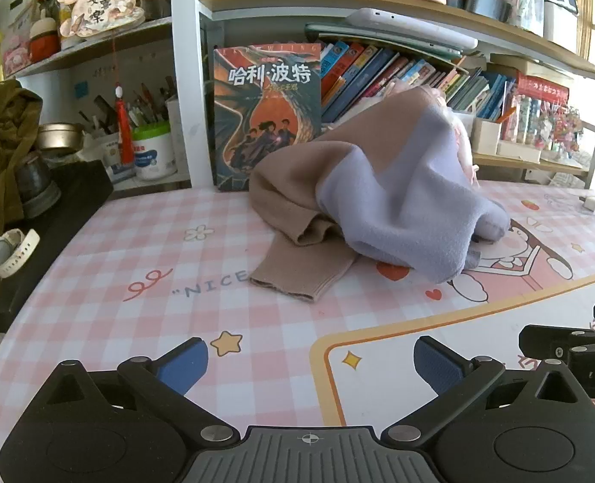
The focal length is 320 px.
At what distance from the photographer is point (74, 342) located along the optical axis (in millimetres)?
229

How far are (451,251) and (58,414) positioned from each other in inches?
10.20

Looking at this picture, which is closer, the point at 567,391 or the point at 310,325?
the point at 567,391

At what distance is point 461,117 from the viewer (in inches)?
21.43

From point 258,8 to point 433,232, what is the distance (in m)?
0.513

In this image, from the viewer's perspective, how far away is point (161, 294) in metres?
0.285

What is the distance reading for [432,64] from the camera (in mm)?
527

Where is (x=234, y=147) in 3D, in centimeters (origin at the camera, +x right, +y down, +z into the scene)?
(-9.6, -14.2, 46.4)

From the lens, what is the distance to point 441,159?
0.317 m

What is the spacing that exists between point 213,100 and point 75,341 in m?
0.376

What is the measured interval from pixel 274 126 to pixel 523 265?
0.382m

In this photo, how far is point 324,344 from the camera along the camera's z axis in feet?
0.765

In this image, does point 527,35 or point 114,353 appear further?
point 527,35

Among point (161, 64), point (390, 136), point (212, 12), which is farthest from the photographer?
point (161, 64)

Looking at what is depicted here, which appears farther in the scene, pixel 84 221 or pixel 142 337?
pixel 84 221

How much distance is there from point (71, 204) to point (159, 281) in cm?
24.8

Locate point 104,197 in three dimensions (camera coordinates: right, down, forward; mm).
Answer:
(-349, -84, 501)

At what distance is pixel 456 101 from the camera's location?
549mm

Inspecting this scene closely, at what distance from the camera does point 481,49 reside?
1.915 feet

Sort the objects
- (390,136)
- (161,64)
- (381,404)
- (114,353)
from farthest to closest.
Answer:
(161,64)
(390,136)
(114,353)
(381,404)

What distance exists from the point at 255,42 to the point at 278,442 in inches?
30.12

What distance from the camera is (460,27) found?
484 millimetres

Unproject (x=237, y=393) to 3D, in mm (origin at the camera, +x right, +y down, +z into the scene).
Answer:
(-42, 102, 197)
